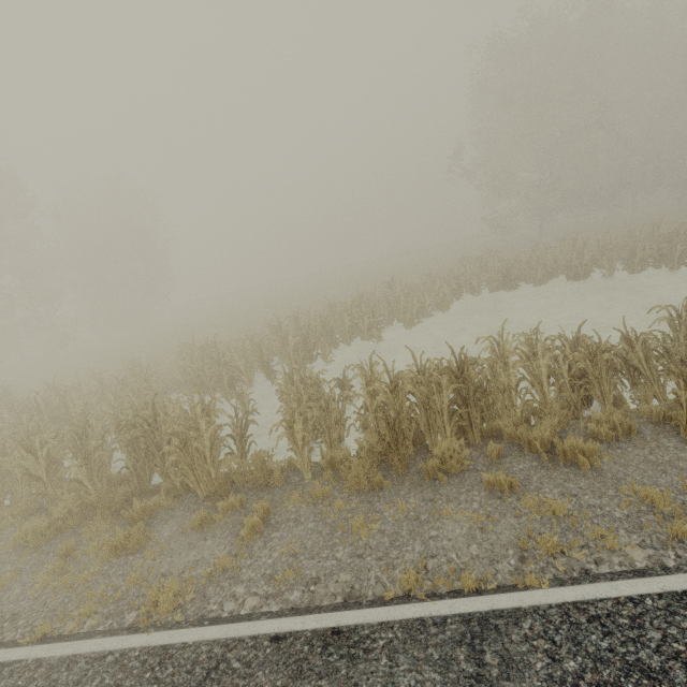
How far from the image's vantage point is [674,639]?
9.91ft

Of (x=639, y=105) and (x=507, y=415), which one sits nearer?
(x=507, y=415)

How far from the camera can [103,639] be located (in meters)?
4.32

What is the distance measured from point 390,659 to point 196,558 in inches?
136

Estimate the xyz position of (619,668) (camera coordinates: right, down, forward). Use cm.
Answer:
(235, 276, 292)

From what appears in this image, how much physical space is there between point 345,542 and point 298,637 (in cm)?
140

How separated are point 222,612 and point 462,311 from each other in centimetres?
1646

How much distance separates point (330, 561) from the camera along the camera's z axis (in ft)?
15.7

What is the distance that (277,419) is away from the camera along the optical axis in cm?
1074

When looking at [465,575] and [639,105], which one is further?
[639,105]

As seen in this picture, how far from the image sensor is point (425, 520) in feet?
16.7

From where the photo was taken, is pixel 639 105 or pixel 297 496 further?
pixel 639 105

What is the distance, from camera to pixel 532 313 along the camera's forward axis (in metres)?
15.4

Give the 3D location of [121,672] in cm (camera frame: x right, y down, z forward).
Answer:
(-249, 369, 386)

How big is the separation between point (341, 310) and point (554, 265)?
11.8 metres

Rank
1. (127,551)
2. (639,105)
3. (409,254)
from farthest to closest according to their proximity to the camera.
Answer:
(409,254) → (639,105) → (127,551)

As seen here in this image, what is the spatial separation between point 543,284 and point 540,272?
702 mm

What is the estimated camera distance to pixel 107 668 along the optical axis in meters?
3.94

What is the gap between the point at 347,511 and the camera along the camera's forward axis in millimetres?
5625

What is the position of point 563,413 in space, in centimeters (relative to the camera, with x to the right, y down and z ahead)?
(405, 130, 633)

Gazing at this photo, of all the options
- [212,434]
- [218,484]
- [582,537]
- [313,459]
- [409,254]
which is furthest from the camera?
[409,254]

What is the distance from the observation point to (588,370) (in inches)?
262
